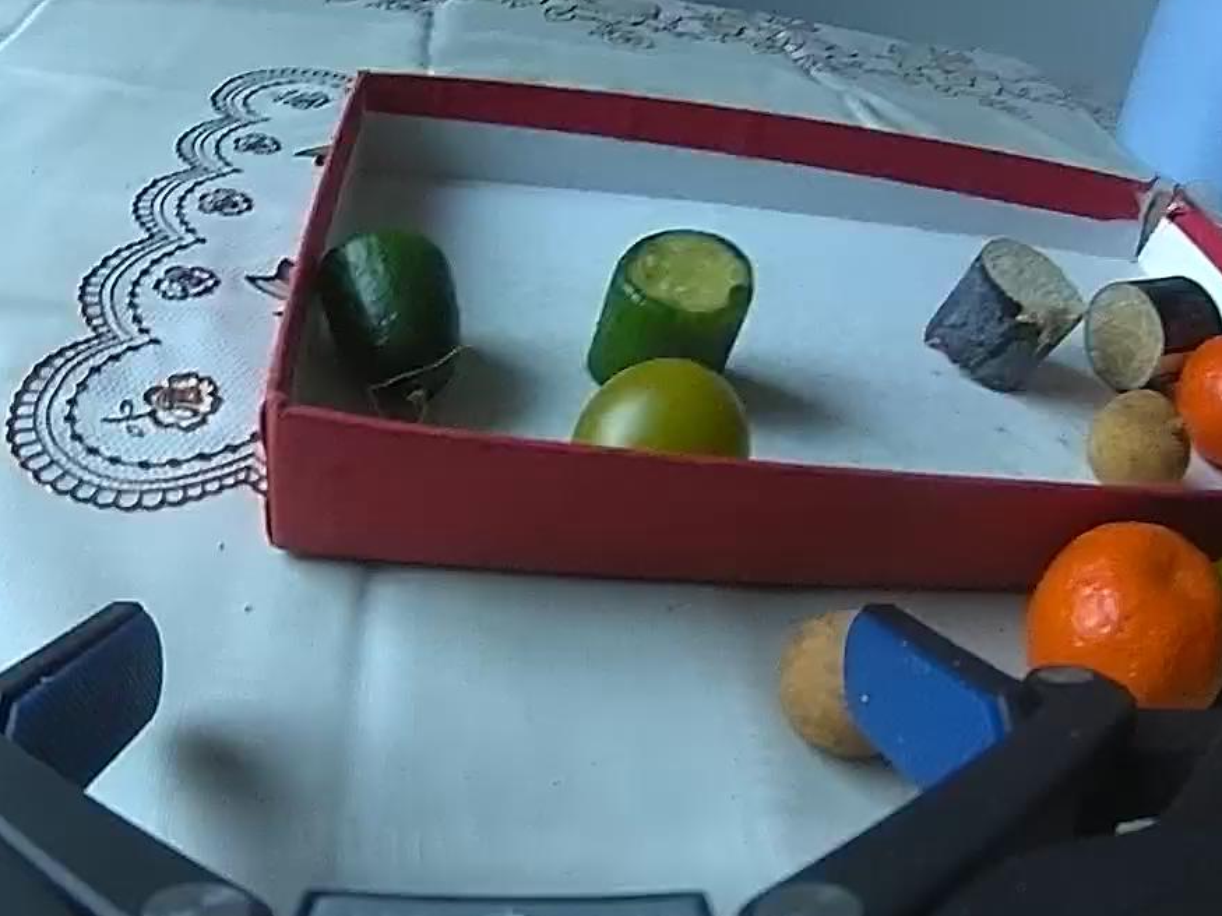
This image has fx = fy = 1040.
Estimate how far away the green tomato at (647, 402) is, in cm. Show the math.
Actual span ≈ 2.9 cm
Edges: (591, 397), (743, 411)
Apparent span = √((743 − 591)² + (411 − 397)²) = 153 px
Depth = focal length × actual span / apparent span = 1040 × 2.9 / 153 = 19.7 cm
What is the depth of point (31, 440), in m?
0.209
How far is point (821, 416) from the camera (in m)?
0.251
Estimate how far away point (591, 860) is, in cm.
14.4
